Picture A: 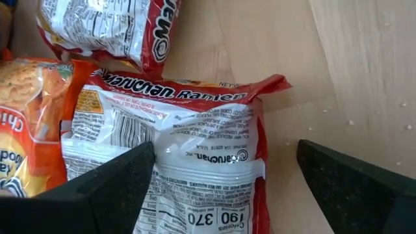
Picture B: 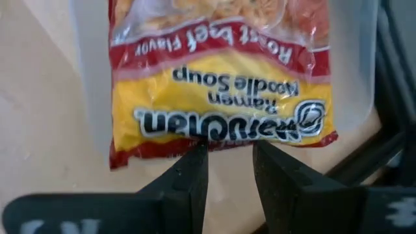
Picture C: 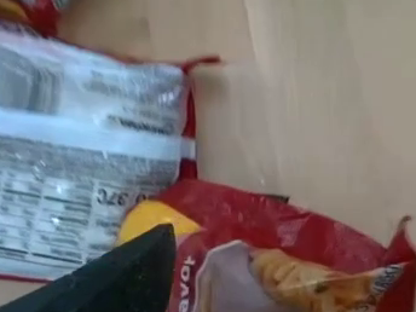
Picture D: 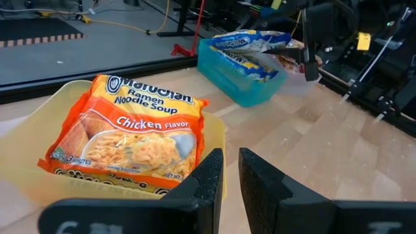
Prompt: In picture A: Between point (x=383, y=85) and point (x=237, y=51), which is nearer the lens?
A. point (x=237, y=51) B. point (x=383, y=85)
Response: B

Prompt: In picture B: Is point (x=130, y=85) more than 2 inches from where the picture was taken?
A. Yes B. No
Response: A

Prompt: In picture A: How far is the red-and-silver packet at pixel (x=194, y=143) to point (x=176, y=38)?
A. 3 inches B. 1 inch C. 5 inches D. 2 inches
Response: A

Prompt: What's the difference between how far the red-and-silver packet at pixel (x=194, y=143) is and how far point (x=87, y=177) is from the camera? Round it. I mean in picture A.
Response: 1 inch.

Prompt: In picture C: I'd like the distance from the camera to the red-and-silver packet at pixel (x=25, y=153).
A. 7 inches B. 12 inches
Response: A

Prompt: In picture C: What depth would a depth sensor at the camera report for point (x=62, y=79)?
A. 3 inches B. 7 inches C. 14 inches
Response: B

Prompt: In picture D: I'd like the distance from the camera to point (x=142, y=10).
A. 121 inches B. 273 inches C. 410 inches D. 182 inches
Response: A

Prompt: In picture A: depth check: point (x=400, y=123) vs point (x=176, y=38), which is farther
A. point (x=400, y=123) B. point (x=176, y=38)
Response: B

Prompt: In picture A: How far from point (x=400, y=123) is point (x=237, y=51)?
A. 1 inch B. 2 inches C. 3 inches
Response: C

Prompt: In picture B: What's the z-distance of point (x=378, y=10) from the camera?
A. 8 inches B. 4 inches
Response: A

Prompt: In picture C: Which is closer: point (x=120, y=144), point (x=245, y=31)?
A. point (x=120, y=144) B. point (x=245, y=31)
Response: A

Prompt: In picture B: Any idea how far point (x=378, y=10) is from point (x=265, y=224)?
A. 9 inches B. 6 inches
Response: A

